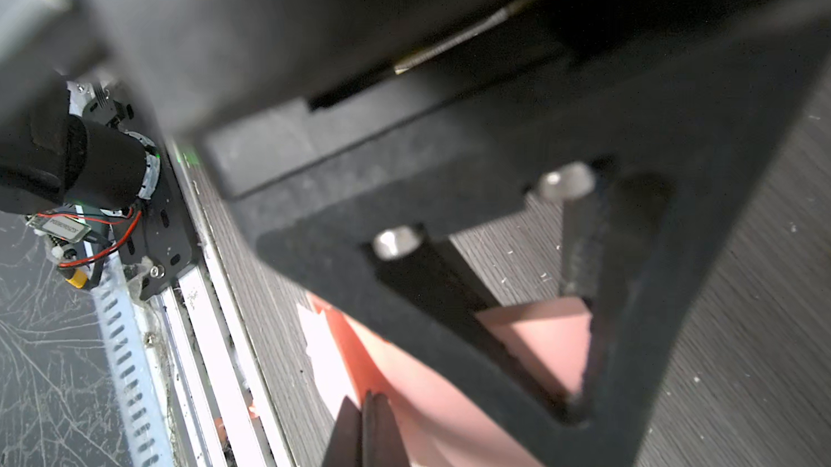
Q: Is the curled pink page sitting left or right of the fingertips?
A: right
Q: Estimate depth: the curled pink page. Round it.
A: 9 cm
